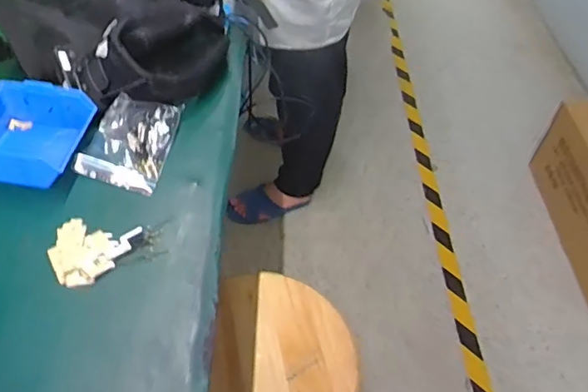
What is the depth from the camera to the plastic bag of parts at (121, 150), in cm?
72.8
